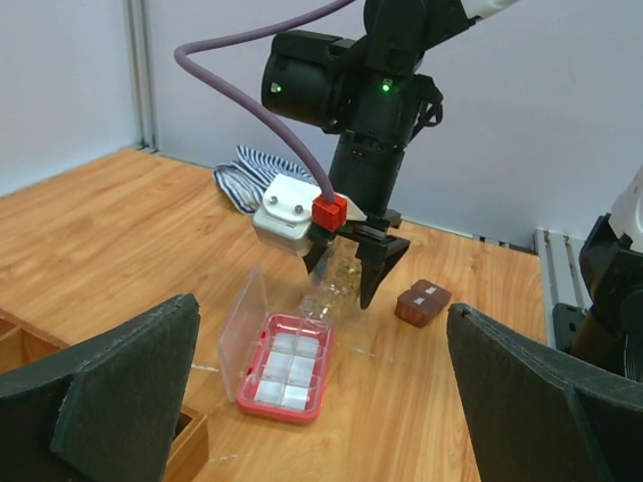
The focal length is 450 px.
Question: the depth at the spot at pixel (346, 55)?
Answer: Roughly 338 mm.

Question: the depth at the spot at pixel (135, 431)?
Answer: Roughly 101 mm.

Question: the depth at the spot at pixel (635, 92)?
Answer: Roughly 580 mm.

